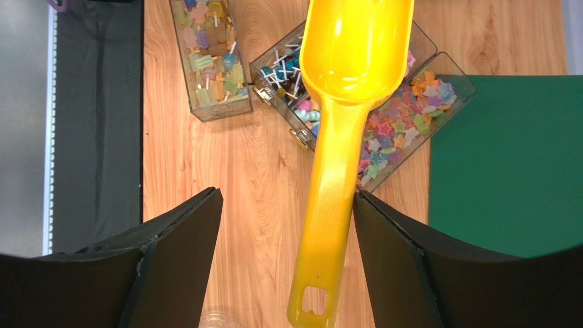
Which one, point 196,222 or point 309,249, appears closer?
point 196,222

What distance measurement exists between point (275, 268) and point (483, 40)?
0.510m

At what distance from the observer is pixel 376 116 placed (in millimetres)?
443

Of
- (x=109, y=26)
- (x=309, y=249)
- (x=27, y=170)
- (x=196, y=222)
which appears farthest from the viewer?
(x=109, y=26)

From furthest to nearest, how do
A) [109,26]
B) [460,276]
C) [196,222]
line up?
[109,26]
[196,222]
[460,276]

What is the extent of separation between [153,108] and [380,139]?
34.5cm

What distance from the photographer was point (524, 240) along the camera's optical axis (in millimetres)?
432

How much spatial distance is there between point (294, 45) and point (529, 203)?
0.424 meters

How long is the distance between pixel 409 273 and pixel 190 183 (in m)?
0.396

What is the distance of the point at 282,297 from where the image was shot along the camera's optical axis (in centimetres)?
43.3

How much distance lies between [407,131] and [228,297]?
36.2cm

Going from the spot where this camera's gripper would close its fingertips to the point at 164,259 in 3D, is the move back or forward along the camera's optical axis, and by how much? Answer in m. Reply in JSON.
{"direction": "back", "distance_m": 0.066}

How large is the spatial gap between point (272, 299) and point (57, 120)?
40.5 centimetres

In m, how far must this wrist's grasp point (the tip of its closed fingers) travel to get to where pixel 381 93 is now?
0.073

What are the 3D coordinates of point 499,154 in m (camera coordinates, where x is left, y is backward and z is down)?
(-0.328, -0.450, -0.013)

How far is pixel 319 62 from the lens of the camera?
15.8 cm

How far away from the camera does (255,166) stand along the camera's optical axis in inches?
17.50

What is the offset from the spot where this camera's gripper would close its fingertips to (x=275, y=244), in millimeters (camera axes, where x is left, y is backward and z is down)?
(17, -288, 105)

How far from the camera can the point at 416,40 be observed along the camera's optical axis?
46.9cm

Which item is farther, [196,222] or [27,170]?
[27,170]

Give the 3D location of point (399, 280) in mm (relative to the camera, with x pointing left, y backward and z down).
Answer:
(-33, -87, 35)

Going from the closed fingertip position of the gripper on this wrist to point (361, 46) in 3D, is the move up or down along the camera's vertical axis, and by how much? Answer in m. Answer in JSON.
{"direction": "up", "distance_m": 0.082}

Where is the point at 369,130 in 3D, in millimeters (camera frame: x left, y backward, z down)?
(-124, -446, -49)

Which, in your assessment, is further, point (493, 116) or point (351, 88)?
point (493, 116)

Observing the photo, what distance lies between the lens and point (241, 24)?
461mm

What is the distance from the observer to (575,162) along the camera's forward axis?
0.430 metres

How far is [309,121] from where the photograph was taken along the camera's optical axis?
17.20 inches
